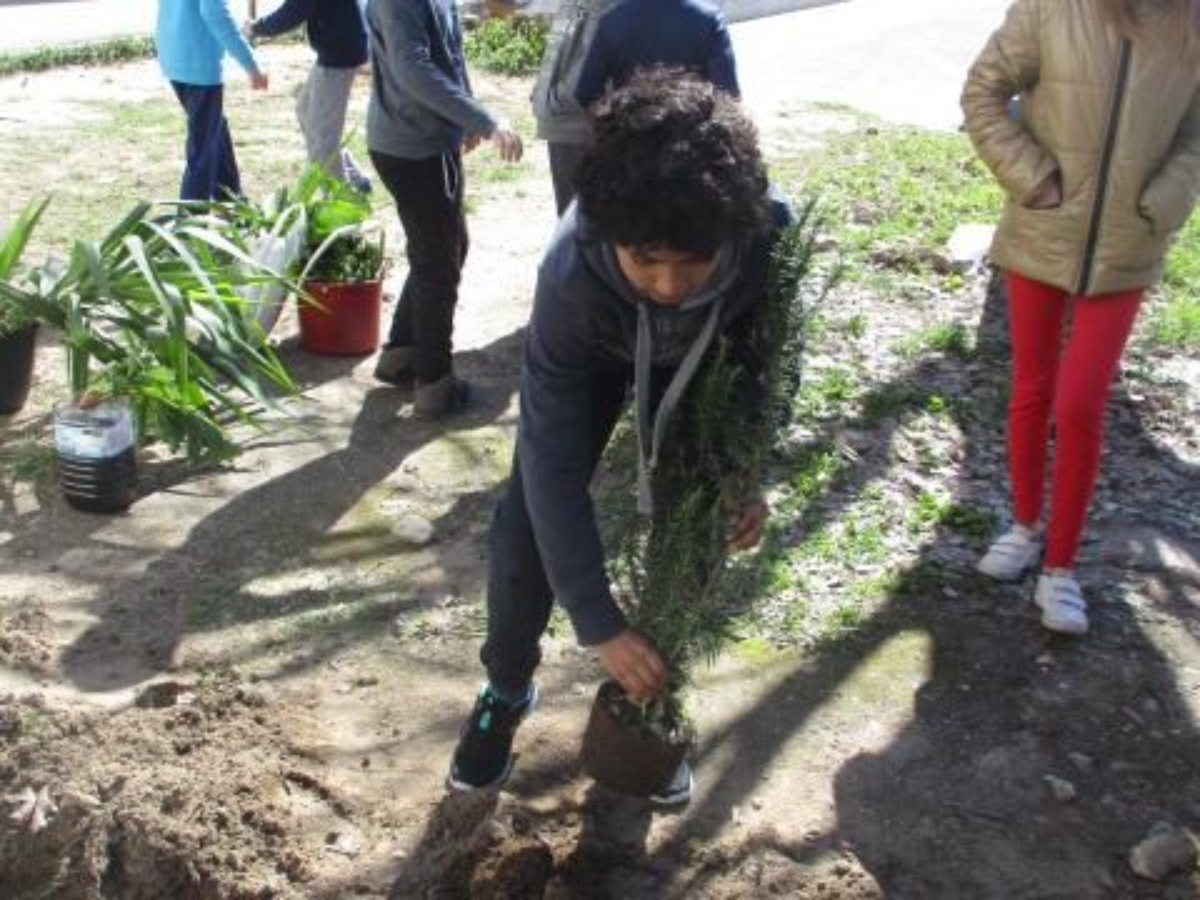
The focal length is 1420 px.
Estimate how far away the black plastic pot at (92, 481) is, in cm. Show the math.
Edges: (59, 481), (138, 481)
Physical span ~ 22.5 cm
Span in pixels = 138 - 59 = 79 px
Distance = focal length * physical span / span in pixels = 1420 * 22.5 / 79 = 404.4 cm
